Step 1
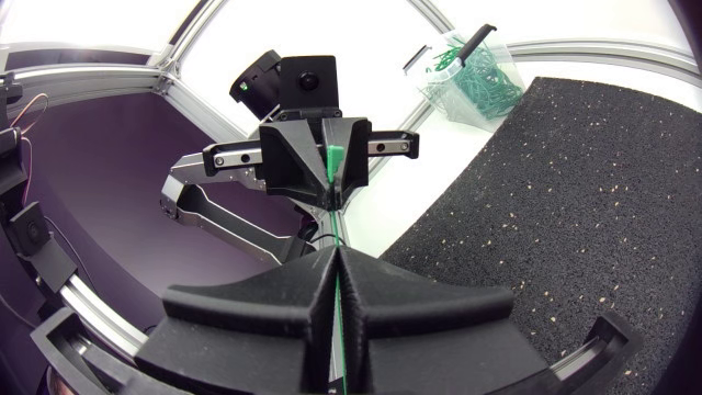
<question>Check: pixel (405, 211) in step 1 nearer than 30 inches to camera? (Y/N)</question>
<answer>Y</answer>
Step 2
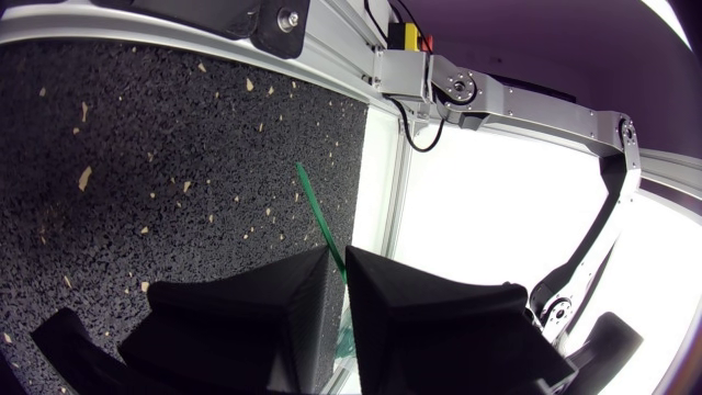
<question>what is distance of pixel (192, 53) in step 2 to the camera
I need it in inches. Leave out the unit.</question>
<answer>3.7</answer>
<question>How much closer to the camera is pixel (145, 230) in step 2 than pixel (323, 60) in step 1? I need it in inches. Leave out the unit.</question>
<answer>3.4</answer>
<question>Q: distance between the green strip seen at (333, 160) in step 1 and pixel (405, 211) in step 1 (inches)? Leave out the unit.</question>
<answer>18.1</answer>
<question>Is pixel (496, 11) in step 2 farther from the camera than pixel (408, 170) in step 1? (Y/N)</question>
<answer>Y</answer>
